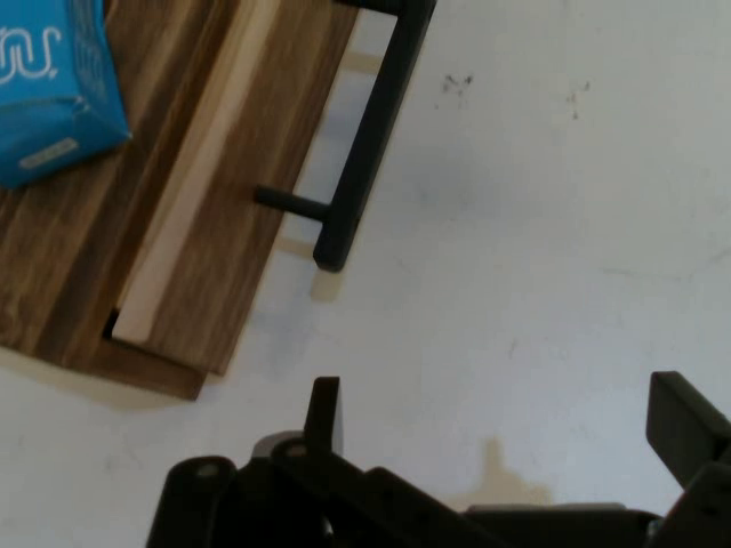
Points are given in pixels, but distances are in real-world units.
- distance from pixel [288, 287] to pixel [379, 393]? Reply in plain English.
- 8.5 centimeters or so.
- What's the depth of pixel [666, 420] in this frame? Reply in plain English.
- 16.1 centimeters or so.
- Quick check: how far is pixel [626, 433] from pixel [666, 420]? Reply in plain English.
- It comes to 22.2 centimeters.
